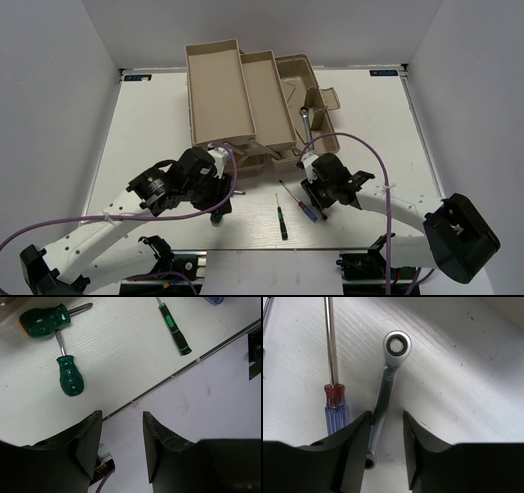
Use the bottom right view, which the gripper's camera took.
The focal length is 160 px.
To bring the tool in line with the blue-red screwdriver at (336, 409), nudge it left.
